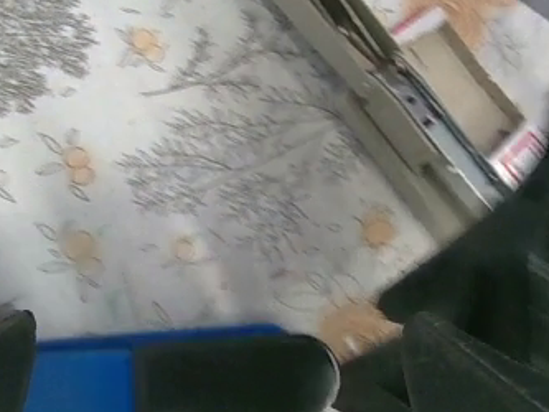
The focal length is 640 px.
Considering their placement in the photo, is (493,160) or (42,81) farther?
(493,160)

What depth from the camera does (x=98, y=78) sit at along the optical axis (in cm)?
27.2

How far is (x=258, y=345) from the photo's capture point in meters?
0.209

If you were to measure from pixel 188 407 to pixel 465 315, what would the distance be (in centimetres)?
9.9

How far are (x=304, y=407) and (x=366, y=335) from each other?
0.268 ft

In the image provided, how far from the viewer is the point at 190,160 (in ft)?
0.907

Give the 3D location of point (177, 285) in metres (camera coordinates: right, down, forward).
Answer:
(-0.041, 0.033, 0.264)

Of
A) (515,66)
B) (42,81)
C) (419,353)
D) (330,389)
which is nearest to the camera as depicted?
(419,353)

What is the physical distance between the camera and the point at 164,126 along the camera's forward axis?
276mm

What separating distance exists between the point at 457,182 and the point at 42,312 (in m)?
0.182

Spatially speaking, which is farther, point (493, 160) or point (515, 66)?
point (515, 66)

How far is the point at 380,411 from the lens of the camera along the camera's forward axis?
8.35 inches

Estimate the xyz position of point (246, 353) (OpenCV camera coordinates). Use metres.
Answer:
(-0.009, 0.048, 0.208)

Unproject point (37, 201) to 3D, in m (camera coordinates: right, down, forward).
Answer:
(-0.096, -0.002, 0.253)

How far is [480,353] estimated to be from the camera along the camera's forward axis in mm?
118

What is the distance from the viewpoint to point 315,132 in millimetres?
297

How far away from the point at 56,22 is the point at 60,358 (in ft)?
0.476

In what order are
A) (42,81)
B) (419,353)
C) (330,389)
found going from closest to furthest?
(419,353), (330,389), (42,81)

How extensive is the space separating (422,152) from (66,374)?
0.570 feet

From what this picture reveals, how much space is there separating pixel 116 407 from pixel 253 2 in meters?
0.191

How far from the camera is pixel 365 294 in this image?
289 mm

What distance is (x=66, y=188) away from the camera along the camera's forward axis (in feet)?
0.847

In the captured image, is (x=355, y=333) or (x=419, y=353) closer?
(x=419, y=353)
